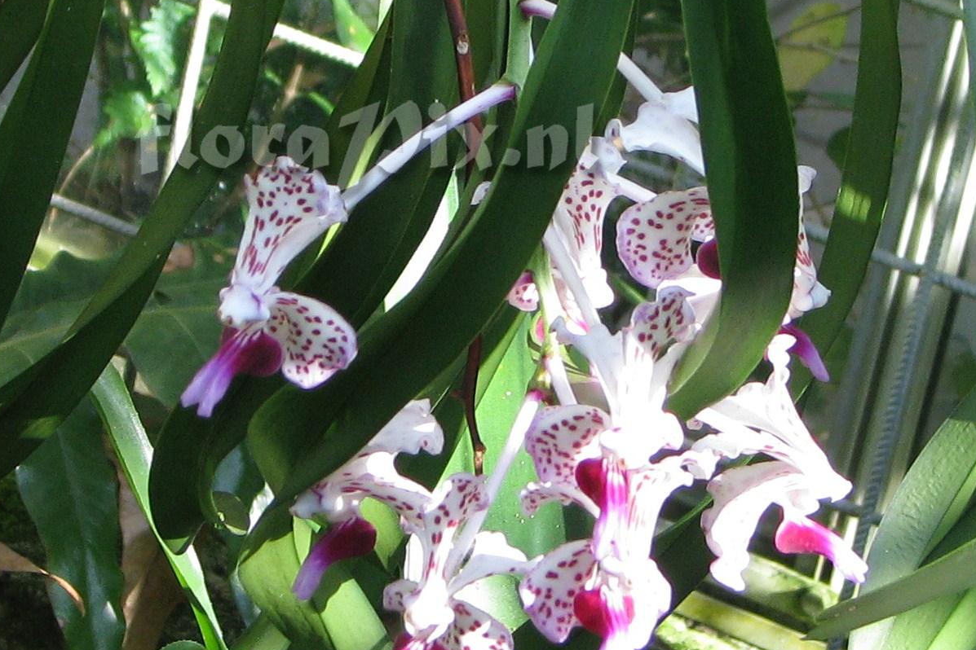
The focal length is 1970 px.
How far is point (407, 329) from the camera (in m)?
0.644
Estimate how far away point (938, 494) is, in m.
0.841
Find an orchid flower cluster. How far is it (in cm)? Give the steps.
Pixel: (554, 425)
Edges: (203, 372), (815, 441)
Span in the image = sqrt((815 - 203)**2 + (441 - 372)**2) = 616 px
Actual span ~ 21.9 cm
Distance = focal length * actual span / span in the image = 1970 * 21.9 / 616 = 70.0 cm
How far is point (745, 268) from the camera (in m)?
0.626
